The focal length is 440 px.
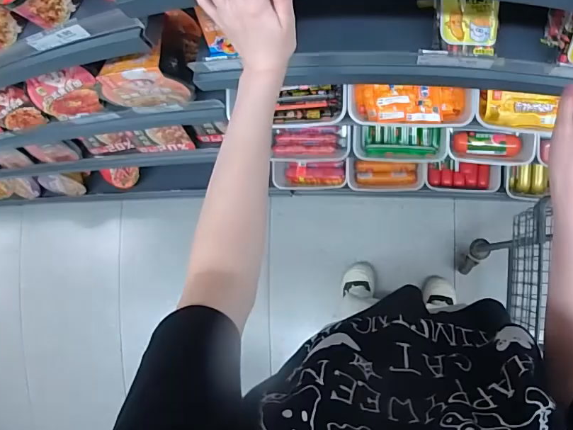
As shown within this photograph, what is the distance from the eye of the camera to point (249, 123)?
15.81 inches

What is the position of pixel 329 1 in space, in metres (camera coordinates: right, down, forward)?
(0.052, -0.330, 0.615)

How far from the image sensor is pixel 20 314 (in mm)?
1640

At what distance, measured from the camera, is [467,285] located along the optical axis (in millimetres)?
1223

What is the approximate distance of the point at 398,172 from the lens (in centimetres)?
122.6

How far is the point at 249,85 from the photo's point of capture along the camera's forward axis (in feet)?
1.357

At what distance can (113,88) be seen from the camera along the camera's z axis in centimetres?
66.5

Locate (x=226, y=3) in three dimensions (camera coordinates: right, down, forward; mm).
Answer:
(-64, -195, 372)

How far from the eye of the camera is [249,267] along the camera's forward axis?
0.372 metres

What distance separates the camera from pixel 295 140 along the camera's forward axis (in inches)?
39.90

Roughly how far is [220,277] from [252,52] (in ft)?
0.702

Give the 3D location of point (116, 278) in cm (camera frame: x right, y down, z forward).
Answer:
(-64.5, 22.1, 153.2)

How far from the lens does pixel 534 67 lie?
1.654ft
